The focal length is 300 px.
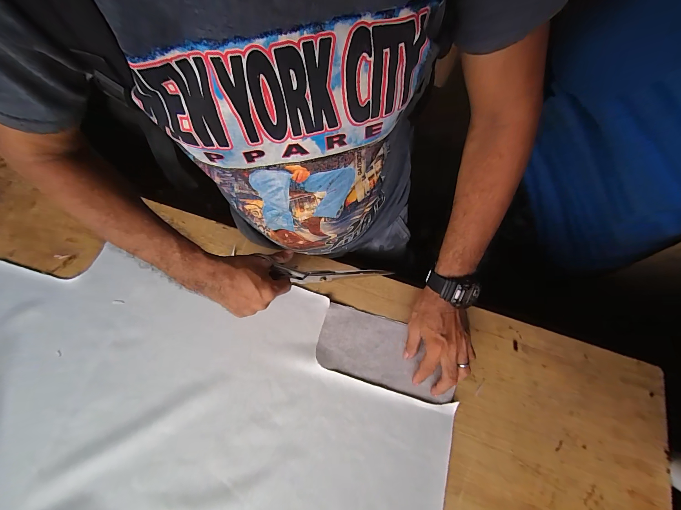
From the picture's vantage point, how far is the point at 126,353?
497 millimetres

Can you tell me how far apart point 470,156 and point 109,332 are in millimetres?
632

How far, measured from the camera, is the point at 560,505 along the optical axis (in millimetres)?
417

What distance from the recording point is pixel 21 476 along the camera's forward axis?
0.42m

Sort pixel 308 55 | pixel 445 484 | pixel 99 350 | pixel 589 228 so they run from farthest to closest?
pixel 589 228 > pixel 99 350 > pixel 445 484 > pixel 308 55

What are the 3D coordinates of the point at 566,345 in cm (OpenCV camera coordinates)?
(38.2, 15.4, 50.3)

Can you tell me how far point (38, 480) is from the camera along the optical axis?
0.42m

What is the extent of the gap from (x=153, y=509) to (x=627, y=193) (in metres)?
1.23

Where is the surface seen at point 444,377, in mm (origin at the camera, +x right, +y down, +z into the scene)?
(150, 178, 430)

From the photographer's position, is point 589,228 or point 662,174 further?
point 589,228

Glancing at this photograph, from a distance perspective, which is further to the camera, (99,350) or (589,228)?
(589,228)

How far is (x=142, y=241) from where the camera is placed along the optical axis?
36.4 cm

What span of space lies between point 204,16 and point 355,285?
1.392 feet

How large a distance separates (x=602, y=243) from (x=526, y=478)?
781 mm

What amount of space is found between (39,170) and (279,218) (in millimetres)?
256

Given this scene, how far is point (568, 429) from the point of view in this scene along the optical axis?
1.481 feet

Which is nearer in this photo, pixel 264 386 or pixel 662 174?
pixel 264 386

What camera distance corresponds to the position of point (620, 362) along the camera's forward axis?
1.594 ft

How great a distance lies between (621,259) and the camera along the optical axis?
842 mm

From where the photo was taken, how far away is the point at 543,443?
0.45 metres

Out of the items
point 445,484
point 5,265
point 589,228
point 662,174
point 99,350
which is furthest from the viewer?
point 589,228

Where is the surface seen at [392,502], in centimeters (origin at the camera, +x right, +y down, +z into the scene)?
(7.2, 34.8, 41.7)

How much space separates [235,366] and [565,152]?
1.22 metres
